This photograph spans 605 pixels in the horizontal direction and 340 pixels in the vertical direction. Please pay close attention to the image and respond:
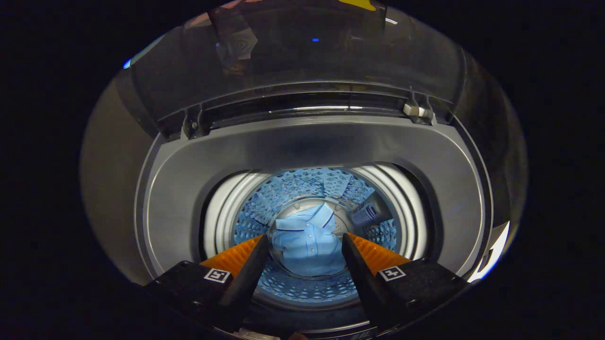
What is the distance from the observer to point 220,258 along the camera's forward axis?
89 millimetres

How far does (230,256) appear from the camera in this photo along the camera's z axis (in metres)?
0.096

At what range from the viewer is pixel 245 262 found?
0.298ft

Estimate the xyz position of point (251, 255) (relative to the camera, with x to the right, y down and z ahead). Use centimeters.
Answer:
(-4.3, 7.2, 10.3)

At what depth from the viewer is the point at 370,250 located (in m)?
0.106

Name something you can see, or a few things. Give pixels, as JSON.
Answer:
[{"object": "light blue collared shirt", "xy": [307, 243]}, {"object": "ribbed cylindrical fitting", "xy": [370, 213]}, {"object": "top-loading washing machine", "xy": [311, 141]}]

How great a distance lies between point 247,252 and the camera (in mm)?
108

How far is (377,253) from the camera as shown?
98 millimetres

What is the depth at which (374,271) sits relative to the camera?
73 millimetres

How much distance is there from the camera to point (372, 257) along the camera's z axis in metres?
0.093
